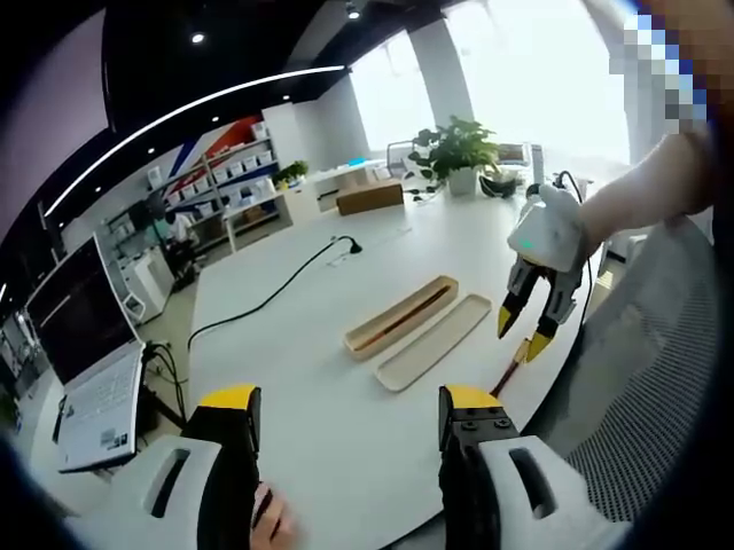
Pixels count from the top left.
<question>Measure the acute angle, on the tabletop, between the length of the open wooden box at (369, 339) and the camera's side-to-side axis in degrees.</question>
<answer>33</answer>
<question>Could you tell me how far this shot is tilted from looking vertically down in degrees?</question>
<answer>60</answer>
